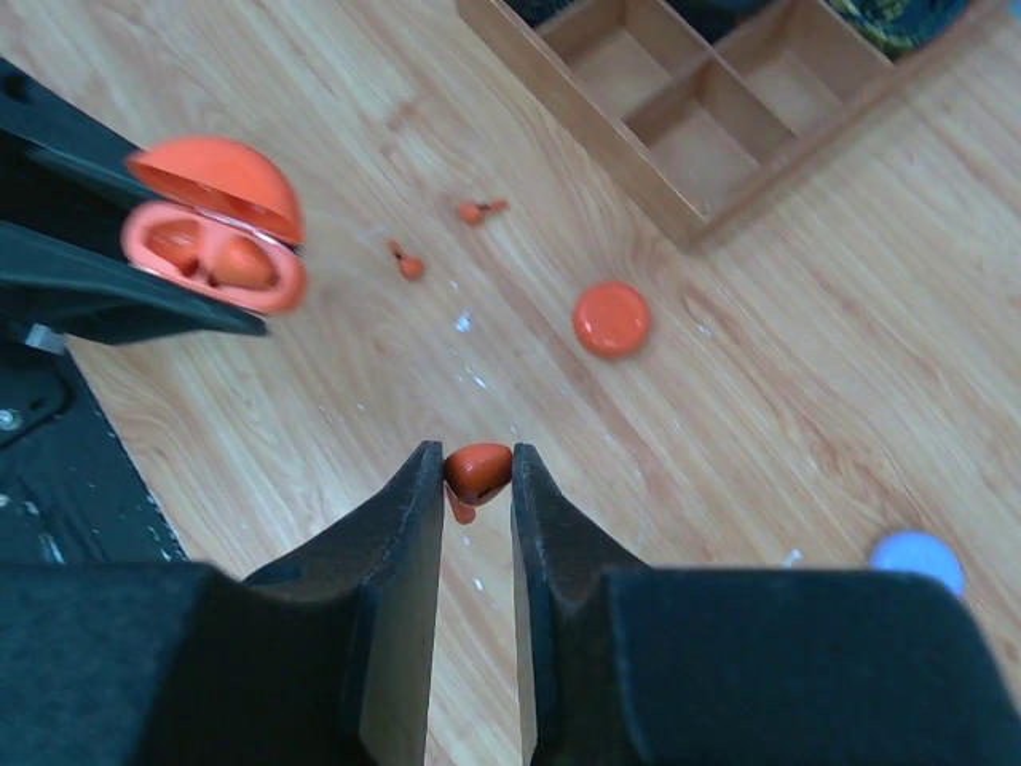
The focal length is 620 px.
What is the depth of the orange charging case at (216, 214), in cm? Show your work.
True size ≈ 4.2 cm
Opposite edges: (211, 295), (222, 138)
Size in pixels = √((222 − 211)² + (295 − 138)²) = 157 px
Depth = focal length × true size / size in pixels = 620 × 4.2 / 157 = 16.6 cm
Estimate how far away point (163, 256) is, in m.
0.17
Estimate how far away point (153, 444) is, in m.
0.40
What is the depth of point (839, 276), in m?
0.42
